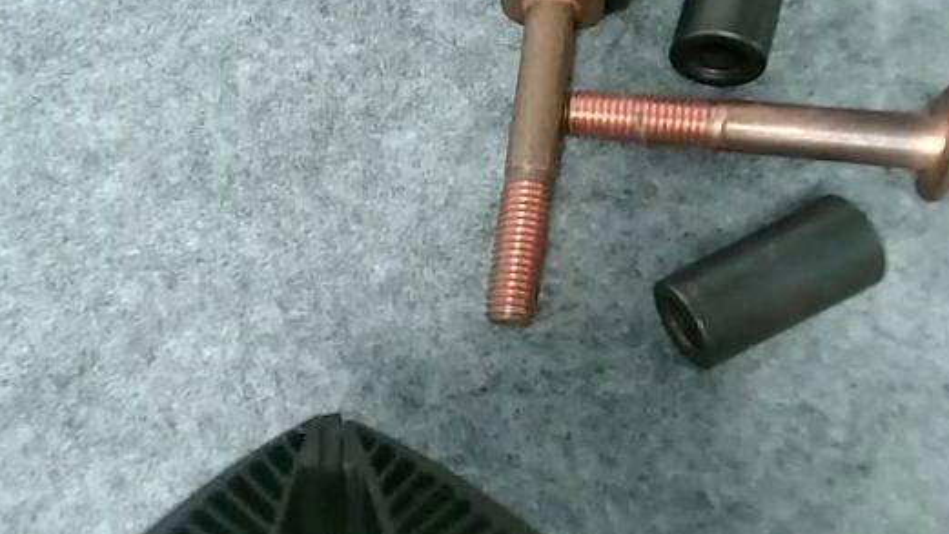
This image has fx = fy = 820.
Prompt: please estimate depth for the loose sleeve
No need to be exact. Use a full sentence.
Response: In camera coordinates, the loose sleeve has a depth of 138 millimetres.

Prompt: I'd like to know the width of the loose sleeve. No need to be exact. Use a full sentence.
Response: The loose sleeve has a width of 17 millimetres.

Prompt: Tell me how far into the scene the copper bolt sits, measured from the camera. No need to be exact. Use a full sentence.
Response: The distance from the camera to the copper bolt is 159 millimetres.

